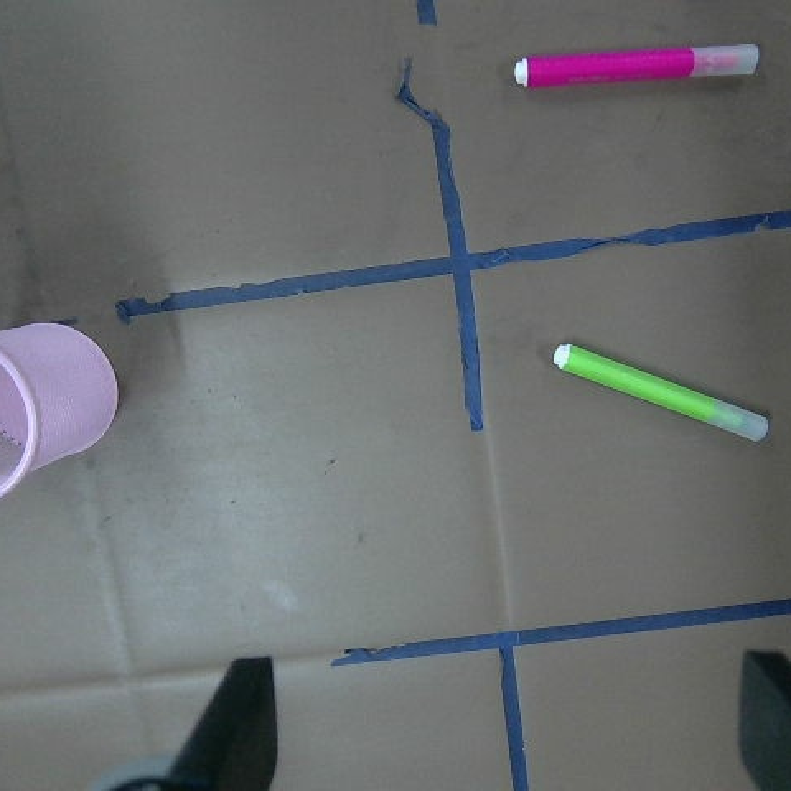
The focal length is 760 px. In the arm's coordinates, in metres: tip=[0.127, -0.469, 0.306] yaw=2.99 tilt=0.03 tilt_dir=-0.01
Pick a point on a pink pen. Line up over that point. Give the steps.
Pink pen: at (638, 66)
Where the gripper would land: (481, 441)
Gap right in the picture ≈ 0.090 m
Gap up in the picture ≈ 0.214 m
Picture right, in the arm's axes = (cos(yaw), sin(yaw)) = (cos(2.99), sin(2.99)) = (-0.989, 0.151)
Picture up, in the arm's axes = (-sin(yaw), cos(yaw)) = (-0.151, -0.989)
Move = gap right × picture right + gap up × picture up = 0.090 × (-0.989, 0.151) + 0.214 × (-0.151, -0.989) = (-0.121, -0.198) m
Target = tip + move = (0.127, -0.469) + (-0.121, -0.198) = (0.006, -0.667) m
Distance to move = √((-0.121)² + (-0.198)²) = 0.232 m
Lined up before moving (within 0.02 m)? 0.232 ≥ 0.02, so no
